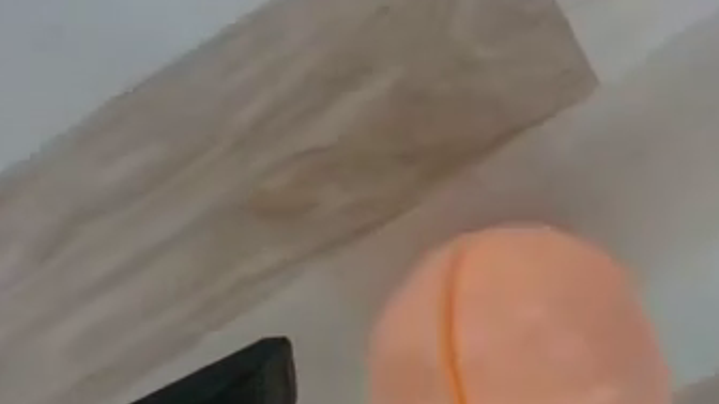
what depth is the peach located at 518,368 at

approximately 10.3 cm

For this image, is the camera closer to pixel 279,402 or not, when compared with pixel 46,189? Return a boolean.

true

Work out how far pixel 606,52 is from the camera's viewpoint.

approximately 13.4 cm

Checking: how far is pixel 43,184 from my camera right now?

approximately 14.0 cm

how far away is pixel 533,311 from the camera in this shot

approximately 10.6 cm

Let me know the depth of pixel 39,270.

approximately 14.4 cm

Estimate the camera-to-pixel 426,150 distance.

approximately 13.8 cm

